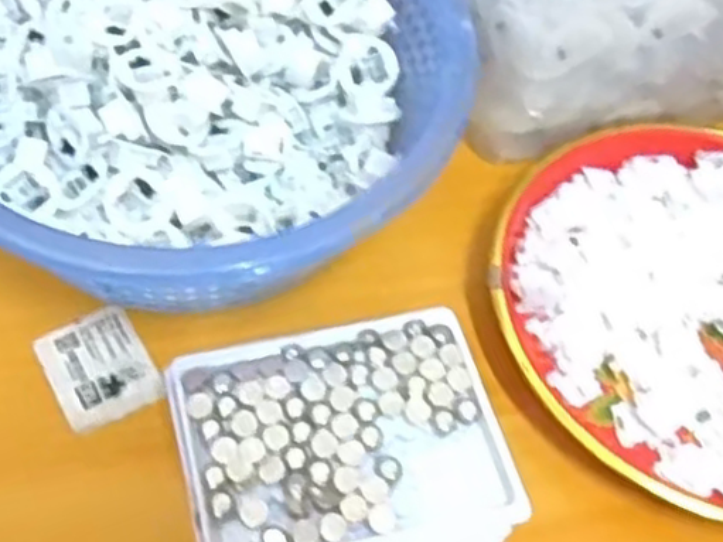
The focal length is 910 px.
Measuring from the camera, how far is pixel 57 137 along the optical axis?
453 millimetres

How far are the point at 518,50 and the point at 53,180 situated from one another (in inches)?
9.48

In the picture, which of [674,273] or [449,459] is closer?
[449,459]

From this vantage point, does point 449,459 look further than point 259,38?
No

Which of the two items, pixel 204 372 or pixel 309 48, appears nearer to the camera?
pixel 204 372

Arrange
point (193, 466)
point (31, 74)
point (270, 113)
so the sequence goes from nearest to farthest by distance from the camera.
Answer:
point (193, 466) → point (31, 74) → point (270, 113)

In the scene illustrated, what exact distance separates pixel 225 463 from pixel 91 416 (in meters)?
0.10

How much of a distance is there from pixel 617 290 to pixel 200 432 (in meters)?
0.23

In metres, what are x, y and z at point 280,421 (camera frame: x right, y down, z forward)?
(-0.034, 0.063, 0.384)

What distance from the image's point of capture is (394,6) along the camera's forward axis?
1.620ft

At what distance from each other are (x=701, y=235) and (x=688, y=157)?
0.05 m

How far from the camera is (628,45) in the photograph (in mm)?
464

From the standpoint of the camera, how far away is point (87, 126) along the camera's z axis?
0.45 metres

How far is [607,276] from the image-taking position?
0.49 metres

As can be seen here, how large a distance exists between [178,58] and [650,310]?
27.5 cm

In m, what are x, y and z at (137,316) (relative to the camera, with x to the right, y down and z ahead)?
(-0.115, 0.023, 0.460)

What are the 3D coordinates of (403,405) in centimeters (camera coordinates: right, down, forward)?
(1.7, 5.7, 39.7)

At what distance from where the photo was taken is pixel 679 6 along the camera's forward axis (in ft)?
1.48

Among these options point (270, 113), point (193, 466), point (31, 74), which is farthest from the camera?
point (270, 113)

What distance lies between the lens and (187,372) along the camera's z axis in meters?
0.39

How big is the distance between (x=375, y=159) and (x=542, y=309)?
11.3cm

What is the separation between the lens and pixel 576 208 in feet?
1.67

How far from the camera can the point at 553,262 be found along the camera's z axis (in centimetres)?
49.1
